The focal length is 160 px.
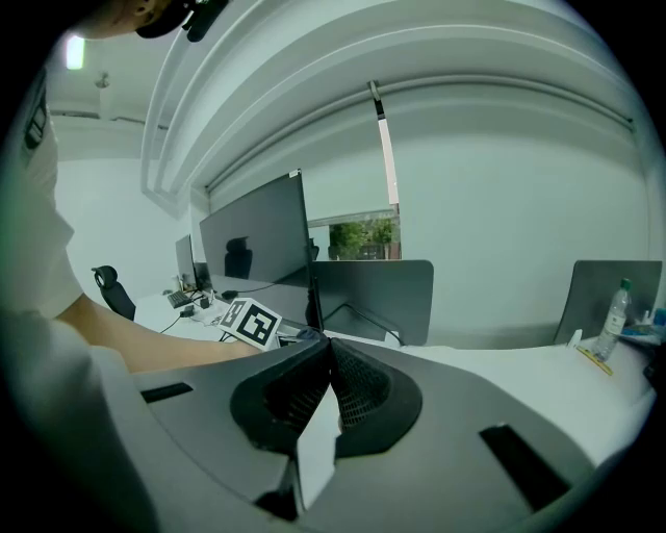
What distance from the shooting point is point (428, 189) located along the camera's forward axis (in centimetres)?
52.1

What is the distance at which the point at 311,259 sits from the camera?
0.33 m

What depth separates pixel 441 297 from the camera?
0.56 metres

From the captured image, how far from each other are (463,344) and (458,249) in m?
0.42

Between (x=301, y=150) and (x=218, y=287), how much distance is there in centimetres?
83.2

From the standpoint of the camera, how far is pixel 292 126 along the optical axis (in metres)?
0.72

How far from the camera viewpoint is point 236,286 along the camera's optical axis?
519 mm

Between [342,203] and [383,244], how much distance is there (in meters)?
0.26

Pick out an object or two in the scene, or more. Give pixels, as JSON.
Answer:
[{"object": "bottle", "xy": [614, 318]}]

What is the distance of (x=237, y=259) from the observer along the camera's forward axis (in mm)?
464

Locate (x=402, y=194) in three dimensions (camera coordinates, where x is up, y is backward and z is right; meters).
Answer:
(0.276, -0.572, 0.281)

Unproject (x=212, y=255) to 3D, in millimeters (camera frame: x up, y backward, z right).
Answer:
(31, -571, -501)

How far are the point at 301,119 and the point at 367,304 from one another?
3.239 ft

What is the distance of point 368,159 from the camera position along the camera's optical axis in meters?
0.61

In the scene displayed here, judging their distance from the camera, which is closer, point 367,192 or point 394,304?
point 394,304

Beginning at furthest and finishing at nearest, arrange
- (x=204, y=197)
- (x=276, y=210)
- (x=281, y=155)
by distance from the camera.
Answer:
(x=204, y=197) > (x=281, y=155) > (x=276, y=210)

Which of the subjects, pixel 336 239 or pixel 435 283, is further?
pixel 336 239

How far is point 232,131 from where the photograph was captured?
0.73 meters
